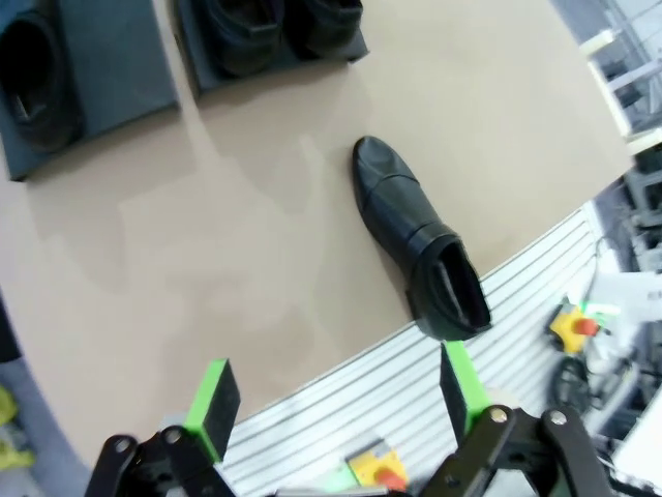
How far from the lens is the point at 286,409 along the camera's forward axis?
55.3cm

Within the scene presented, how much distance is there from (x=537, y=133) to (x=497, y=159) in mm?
133

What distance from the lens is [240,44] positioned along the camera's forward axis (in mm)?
301

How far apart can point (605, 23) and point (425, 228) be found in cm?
394.1

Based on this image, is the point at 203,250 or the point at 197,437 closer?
the point at 197,437

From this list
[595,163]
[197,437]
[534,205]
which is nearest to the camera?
[197,437]

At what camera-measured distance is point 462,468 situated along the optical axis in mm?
76

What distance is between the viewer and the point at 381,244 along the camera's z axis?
0.455m

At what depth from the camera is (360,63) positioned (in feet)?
1.607

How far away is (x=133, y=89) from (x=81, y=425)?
0.389 m

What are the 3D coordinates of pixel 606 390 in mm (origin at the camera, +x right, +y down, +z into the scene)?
(680, 338, 720)

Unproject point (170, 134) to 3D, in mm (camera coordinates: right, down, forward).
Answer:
(-198, -146, 407)

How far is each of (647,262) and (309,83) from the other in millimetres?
2725

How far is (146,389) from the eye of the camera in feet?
1.226

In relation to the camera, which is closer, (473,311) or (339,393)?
(473,311)

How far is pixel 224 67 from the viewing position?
13.45 inches

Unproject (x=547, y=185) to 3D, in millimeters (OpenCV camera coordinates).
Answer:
(370, -121, 573)

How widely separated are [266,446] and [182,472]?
0.522 metres

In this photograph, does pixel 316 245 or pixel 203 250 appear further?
pixel 316 245

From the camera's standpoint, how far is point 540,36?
0.630 meters

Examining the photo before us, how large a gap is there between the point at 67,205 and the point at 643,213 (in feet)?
9.475

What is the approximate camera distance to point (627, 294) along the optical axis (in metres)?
0.636

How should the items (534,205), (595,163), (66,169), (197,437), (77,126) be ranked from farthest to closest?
(595,163)
(534,205)
(66,169)
(77,126)
(197,437)
